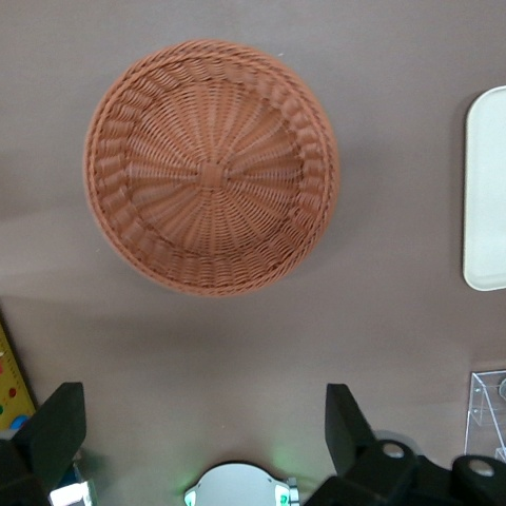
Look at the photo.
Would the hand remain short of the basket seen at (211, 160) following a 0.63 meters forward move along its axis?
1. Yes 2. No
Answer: 2. No
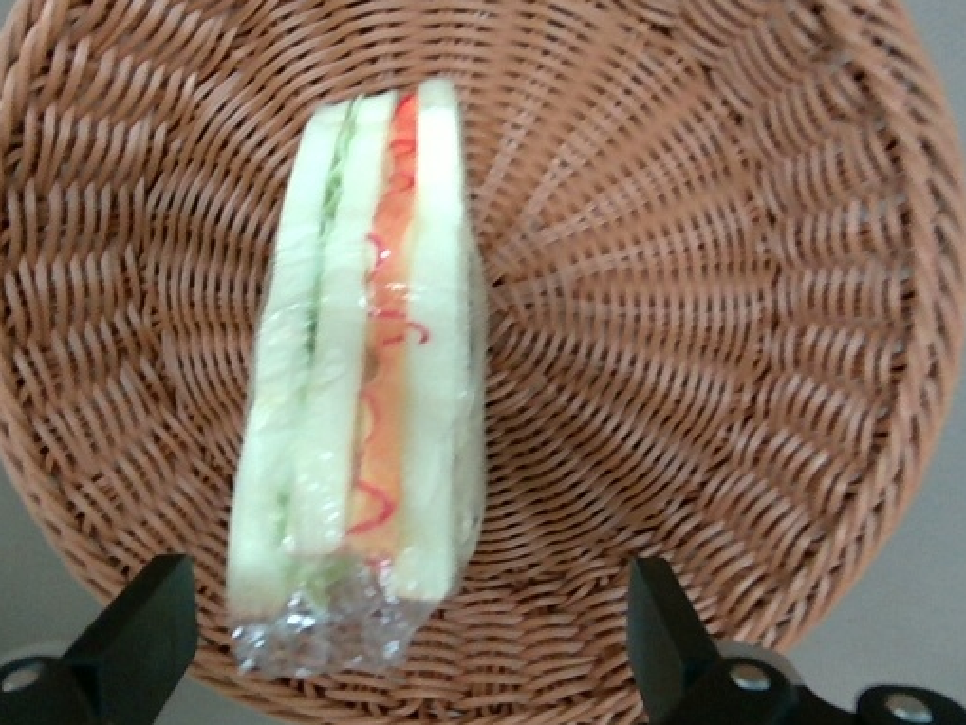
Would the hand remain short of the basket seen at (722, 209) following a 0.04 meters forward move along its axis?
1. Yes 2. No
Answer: 1. Yes
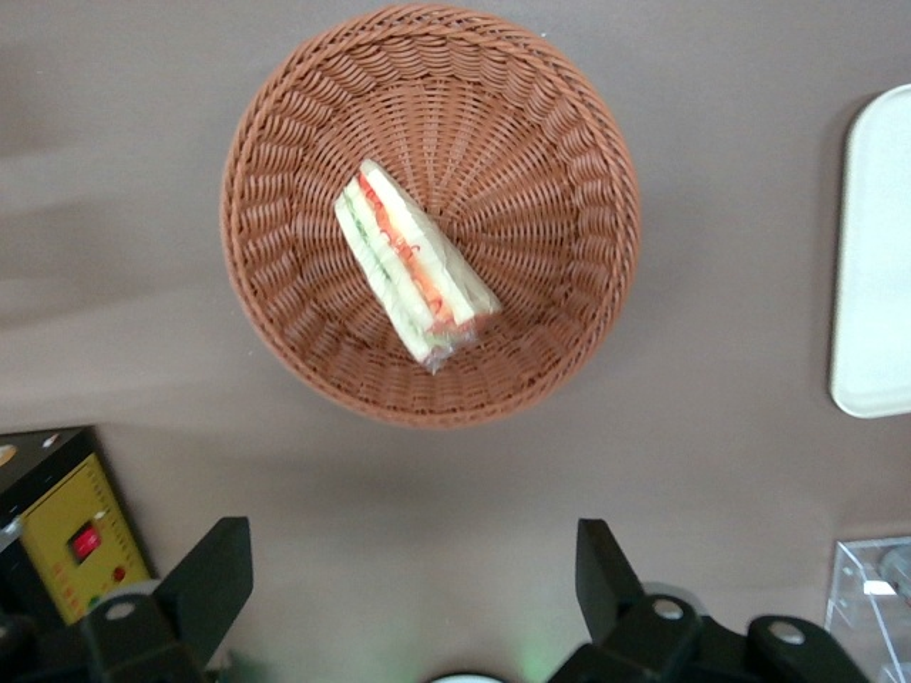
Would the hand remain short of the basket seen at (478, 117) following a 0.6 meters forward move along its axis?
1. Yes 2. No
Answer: 2. No
